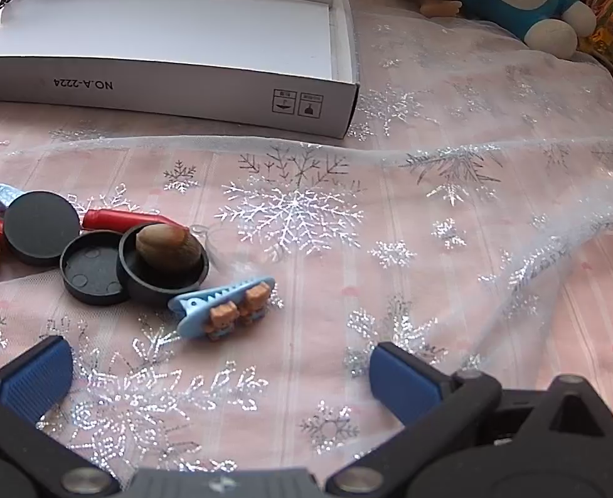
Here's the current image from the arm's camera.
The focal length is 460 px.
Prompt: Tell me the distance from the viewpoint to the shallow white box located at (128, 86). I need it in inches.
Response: 9.0

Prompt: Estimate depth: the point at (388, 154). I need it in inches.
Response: 8.9

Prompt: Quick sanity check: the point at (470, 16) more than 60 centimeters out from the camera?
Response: No.

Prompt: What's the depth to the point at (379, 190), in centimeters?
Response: 22.1

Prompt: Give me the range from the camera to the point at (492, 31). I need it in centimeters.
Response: 43.2

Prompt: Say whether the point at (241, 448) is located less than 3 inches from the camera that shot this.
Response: No.

